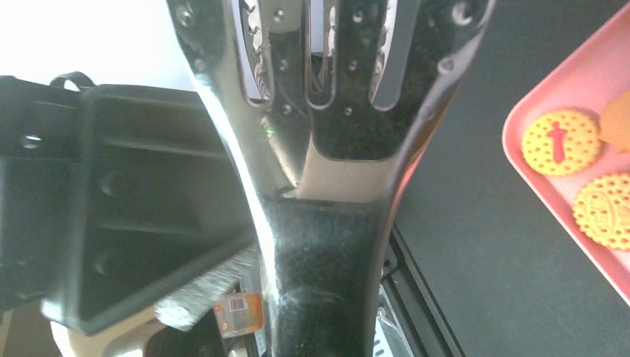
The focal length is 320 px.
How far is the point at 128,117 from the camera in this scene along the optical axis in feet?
0.298

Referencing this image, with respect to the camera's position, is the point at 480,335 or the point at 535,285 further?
the point at 480,335

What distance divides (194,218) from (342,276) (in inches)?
1.78

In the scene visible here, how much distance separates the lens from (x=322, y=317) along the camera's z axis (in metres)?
0.091

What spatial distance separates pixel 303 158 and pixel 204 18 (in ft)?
0.131

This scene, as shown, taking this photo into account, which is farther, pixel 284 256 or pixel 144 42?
pixel 144 42

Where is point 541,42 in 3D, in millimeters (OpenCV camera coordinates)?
(177, -105, 245)

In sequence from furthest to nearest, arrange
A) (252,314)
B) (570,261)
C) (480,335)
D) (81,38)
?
(252,314), (81,38), (480,335), (570,261)

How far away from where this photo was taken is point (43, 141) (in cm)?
8.7

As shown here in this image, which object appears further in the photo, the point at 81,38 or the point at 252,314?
the point at 252,314

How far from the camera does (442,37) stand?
0.070 meters

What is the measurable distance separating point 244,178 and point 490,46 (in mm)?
287

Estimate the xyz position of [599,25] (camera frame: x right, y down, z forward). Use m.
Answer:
(0.195, -0.104, 0.216)

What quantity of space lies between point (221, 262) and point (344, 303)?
3.7 cm

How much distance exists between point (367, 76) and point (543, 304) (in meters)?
0.257

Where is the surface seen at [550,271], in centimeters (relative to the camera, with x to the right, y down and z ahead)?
(17.7, 6.8, 23.5)

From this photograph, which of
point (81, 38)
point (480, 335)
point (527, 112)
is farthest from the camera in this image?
point (81, 38)

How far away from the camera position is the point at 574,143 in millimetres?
218

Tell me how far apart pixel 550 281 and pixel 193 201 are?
0.864ft

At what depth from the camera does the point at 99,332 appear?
3.52 inches

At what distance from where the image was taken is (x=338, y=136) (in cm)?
8.0

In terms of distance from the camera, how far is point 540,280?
0.240m

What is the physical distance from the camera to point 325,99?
0.256ft
